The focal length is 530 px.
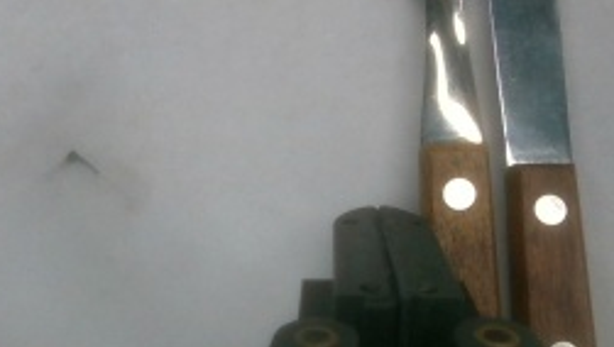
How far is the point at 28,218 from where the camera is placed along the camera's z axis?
0.13 metres

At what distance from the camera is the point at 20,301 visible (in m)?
0.12

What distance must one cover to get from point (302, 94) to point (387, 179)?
28mm

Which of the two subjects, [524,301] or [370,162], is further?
[370,162]

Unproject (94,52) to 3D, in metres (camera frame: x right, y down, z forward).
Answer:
(-0.053, -0.030, 0.136)

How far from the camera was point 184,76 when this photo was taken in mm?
131

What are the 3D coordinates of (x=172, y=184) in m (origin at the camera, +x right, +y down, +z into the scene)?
(-0.031, 0.003, 0.125)

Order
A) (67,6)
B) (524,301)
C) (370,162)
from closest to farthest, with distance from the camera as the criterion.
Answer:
(524,301) → (370,162) → (67,6)

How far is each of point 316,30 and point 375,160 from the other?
0.114 ft

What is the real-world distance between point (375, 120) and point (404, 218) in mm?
35

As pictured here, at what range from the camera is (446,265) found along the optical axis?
0.253ft

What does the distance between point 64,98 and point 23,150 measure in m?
0.02

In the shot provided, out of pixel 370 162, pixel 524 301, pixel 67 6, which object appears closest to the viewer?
pixel 524 301

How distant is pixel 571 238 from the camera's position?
3.88 inches

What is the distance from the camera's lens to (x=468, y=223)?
9.8cm

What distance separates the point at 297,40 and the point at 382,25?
20 millimetres

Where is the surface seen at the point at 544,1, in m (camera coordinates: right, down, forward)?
(0.053, -0.038, 0.118)

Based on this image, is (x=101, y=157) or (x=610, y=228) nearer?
(x=610, y=228)

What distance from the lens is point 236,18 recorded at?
132 mm

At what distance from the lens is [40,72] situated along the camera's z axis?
0.451ft

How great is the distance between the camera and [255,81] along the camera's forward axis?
12.8 centimetres

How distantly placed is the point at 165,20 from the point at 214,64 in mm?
18

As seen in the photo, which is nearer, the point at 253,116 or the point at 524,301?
the point at 524,301
